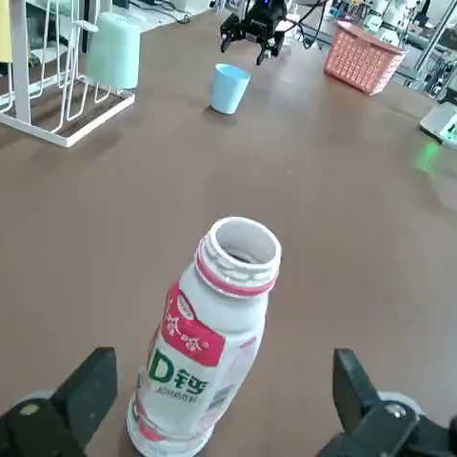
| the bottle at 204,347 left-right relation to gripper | left |
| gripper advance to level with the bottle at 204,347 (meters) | 0.024 |
